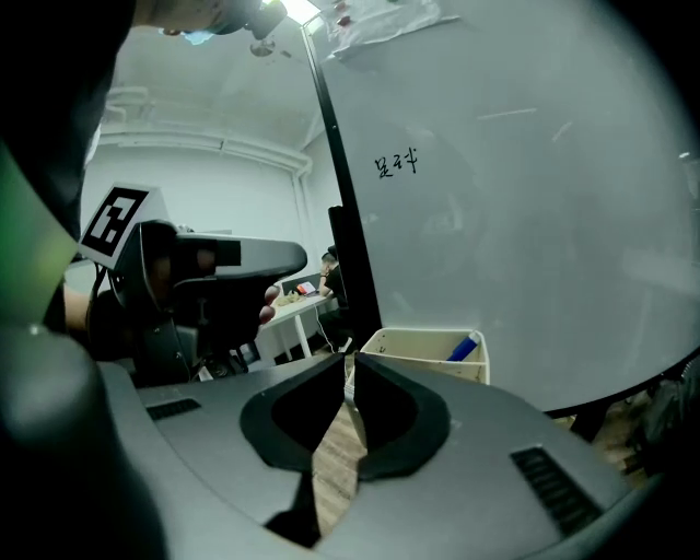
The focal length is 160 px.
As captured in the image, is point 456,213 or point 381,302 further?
point 381,302

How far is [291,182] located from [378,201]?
9.624ft

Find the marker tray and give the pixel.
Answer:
(421, 358)

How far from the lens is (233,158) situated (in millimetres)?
1746

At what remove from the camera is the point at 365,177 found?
17.8 cm

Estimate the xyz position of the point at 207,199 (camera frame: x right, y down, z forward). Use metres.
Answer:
(-1.754, -0.944, 1.536)

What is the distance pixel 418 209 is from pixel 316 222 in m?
2.656

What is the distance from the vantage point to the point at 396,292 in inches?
7.45

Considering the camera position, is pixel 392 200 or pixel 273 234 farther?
pixel 273 234

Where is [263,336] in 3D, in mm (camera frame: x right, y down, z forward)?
(-1049, 714, 1782)

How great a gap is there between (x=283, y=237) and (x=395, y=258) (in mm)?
2430

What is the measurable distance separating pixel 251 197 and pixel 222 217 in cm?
50.1

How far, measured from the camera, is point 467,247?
13.9cm

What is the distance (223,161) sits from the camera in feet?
5.394

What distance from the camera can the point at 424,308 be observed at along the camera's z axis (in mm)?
175

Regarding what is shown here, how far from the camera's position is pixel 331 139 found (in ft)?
0.618

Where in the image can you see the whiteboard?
(526, 218)

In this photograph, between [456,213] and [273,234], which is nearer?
[456,213]

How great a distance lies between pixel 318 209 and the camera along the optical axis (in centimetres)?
253.2
